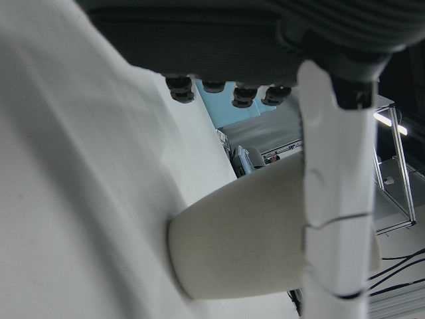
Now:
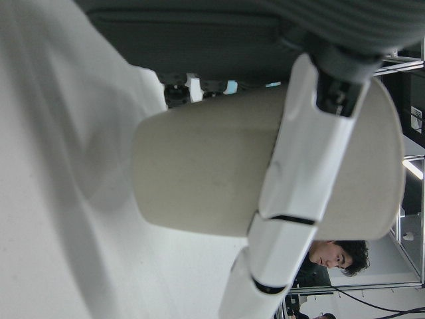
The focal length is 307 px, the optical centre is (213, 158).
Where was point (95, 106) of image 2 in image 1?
[139, 178]
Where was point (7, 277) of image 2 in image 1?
out of view
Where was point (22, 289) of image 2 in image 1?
out of view
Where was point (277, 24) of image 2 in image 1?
on the gripper
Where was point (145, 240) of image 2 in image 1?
hidden
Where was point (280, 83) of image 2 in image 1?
hidden
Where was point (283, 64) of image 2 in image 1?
on the gripper
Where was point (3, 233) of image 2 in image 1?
out of view
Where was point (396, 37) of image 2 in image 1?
on the gripper
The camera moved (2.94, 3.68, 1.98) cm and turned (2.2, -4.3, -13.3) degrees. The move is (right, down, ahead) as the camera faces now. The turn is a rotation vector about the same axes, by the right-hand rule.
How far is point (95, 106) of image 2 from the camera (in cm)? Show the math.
Same point in image 1: (139, 178)
Lens distortion: small
Corrected for the turn = (139, 178) rotated by (-2.2, 4.3, 13.3) degrees = (159, 175)
Disparity in y = 175 − 106 = 69 px
Pixels from centre = 175 − 158 = 17 px
Depth = (focal length × move down − pixels from centre × move ahead) / disparity = (307 × 3.68 − 17 × 1.98) / 69 = (1129.76 − 33.66) / 69 = 1096.1 / 69 = 15.9 cm
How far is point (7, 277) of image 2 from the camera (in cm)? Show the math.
Same point in image 1: out of view, so can't triangulate
Depth ≈ 9.8 cm
